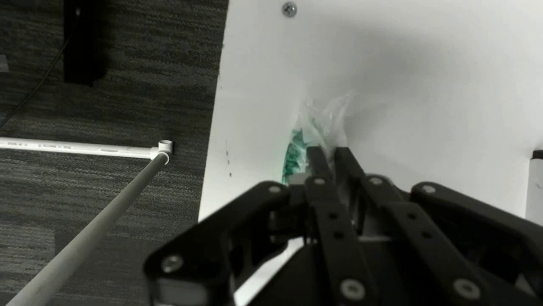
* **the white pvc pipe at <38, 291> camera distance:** 0.385m
